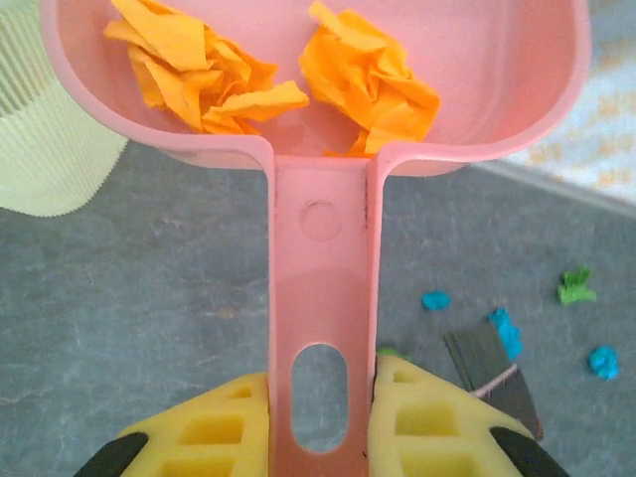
(1) what is distance of the point at (518, 265) to the camera
(in m) A rough figure will do.
Solution: 0.60 meters
(2) Depth reading at the loaded dustpan @ (497, 79) in m? A rough figure will do.
Solution: 0.13 meters
(3) Depth to the point at (418, 91), please. (in m) A rough figure will do.
Solution: 0.12 meters
(4) Which of the point at (312, 165) and the point at (443, 76) is at the greater distance from the camera?
Solution: the point at (443, 76)
(5) Distance of the point at (346, 447) from the lens in m? A rough figure will do.
Solution: 0.09 meters
(6) Can you tell if the point at (280, 93) is more than 0.3 meters away from the camera? Write 1 for yes and 0 for no.
Solution: 0
